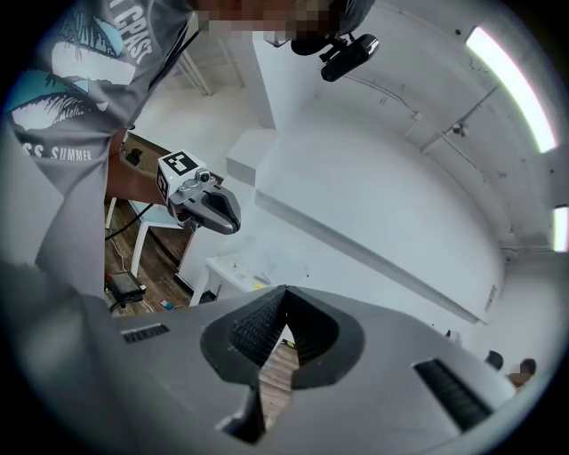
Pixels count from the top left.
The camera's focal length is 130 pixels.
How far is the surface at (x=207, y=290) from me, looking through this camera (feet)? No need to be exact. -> 4 ft.
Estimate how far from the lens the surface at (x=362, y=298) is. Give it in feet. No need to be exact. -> 4 ft.
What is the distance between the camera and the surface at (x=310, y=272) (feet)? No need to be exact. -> 4 ft.
